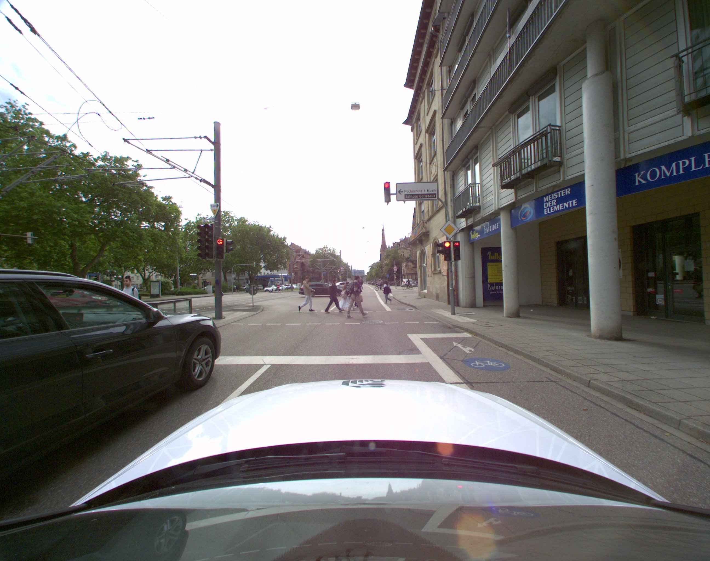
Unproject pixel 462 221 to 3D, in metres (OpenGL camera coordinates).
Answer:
(5.08, 2.84, -13.22)

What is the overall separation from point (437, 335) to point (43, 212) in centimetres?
3563

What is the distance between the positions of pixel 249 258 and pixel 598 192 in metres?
74.7

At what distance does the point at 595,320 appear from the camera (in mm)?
5936

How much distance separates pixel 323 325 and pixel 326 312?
11.6 ft

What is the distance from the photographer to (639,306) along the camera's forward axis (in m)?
8.87

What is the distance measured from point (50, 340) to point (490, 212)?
1153cm

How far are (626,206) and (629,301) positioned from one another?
10.4 feet

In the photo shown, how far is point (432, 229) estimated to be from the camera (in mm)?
17823

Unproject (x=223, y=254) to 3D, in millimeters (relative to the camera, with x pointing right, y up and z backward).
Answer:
(-5381, 930, -10444)

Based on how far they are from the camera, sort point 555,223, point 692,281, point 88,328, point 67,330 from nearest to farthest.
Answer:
1. point 67,330
2. point 88,328
3. point 692,281
4. point 555,223

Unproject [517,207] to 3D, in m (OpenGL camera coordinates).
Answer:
(5.36, 2.40, -9.05)

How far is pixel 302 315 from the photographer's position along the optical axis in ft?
38.3

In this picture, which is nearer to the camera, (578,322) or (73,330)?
(73,330)

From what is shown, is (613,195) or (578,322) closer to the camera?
(613,195)

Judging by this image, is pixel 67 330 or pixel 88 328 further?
pixel 88 328

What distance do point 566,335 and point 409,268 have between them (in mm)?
67545

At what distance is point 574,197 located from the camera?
6970mm

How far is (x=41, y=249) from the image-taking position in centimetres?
3717

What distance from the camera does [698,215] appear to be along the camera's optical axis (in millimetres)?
7011

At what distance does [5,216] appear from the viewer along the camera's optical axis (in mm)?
22575

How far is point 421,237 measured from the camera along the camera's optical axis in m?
20.1

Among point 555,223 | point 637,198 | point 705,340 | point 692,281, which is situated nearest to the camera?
point 705,340
